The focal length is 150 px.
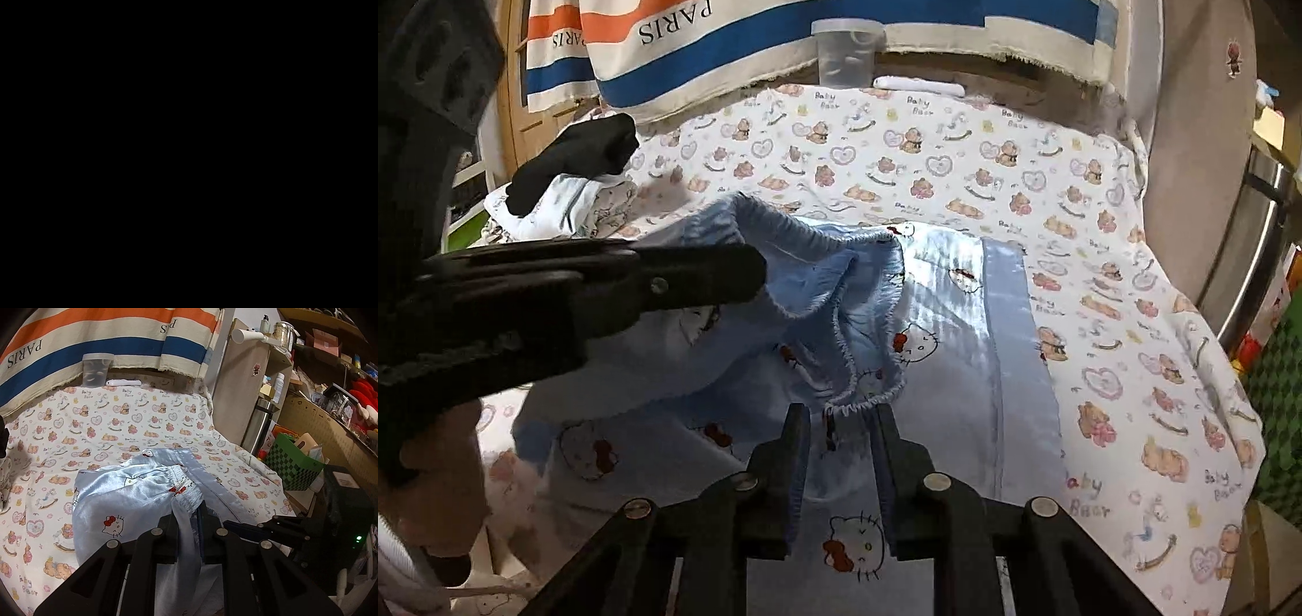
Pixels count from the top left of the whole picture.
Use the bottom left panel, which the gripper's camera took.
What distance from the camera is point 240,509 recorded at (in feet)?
0.809

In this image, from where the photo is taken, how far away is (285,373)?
46.7 centimetres

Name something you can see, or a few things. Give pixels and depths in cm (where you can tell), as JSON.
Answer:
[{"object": "bear-print sheet", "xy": [132, 422], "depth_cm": 41.8}, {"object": "pants", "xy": [132, 497]}]

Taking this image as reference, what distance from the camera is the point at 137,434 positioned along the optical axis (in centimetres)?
41.8

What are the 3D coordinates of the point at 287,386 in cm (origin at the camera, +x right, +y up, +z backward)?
(46.1, 37.2, -48.5)

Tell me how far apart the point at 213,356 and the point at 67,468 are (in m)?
0.649

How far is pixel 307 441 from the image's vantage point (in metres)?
0.307

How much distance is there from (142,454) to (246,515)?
0.779 ft

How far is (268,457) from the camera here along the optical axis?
0.444 meters

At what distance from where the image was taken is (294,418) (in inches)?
21.51

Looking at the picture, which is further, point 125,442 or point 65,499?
point 125,442

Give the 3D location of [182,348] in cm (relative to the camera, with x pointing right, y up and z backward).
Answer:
(-1.8, 34.9, -32.7)

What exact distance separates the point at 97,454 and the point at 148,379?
0.384 metres

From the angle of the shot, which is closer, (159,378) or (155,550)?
(155,550)

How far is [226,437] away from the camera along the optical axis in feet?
1.764

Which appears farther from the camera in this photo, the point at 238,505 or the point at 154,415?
the point at 154,415

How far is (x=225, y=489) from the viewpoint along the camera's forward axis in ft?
0.918

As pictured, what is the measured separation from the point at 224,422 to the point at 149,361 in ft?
1.185
